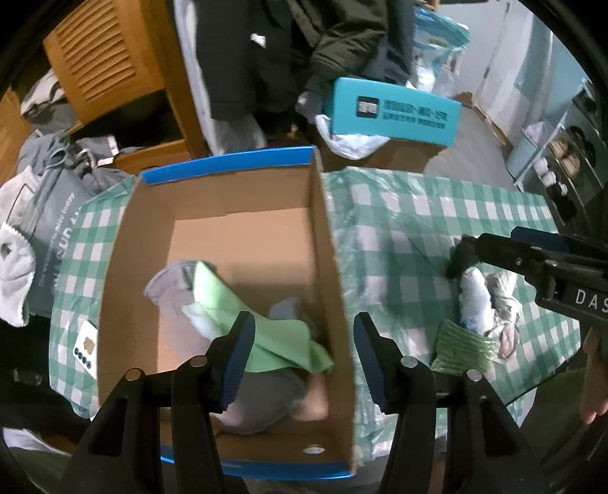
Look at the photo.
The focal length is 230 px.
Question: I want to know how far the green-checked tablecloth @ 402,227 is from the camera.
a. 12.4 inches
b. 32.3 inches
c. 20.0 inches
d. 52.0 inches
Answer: a

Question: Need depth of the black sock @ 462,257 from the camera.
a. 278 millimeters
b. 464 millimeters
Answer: a

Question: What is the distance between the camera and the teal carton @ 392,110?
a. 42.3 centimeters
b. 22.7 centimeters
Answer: a

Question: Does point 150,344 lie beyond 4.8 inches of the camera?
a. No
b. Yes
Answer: b

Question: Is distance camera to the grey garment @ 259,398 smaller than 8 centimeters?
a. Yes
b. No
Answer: b

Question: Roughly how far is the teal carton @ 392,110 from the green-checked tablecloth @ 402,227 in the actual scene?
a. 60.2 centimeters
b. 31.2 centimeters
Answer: b

